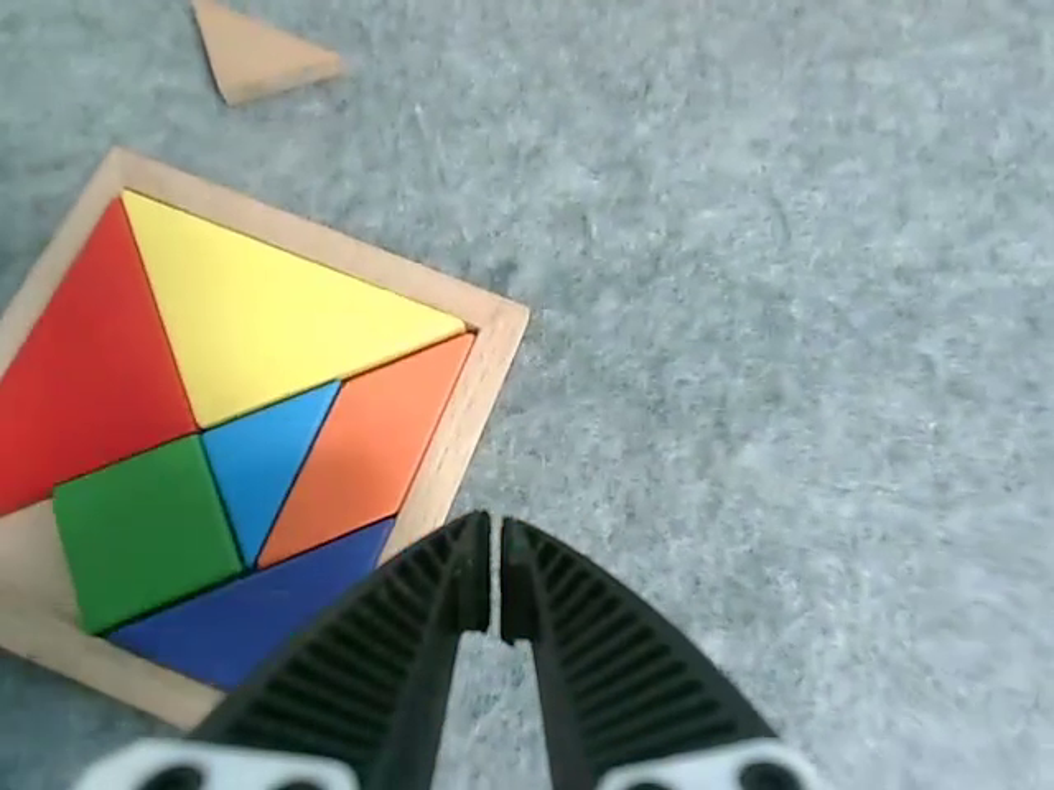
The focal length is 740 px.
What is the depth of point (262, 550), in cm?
17.1
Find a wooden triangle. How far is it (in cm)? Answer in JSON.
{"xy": [257, 61], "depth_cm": 20.9}
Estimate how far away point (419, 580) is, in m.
0.11
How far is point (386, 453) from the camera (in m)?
0.18
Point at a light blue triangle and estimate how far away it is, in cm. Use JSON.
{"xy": [257, 451], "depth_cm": 17.7}
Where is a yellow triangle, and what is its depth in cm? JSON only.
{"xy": [265, 325], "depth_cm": 18.6}
